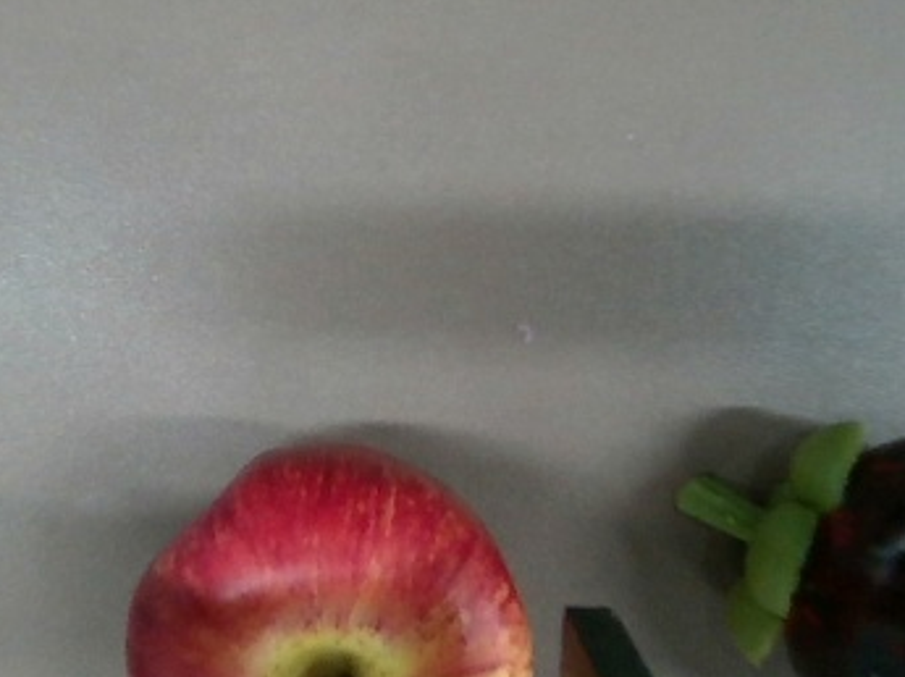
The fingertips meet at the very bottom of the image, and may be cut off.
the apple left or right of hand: Right.
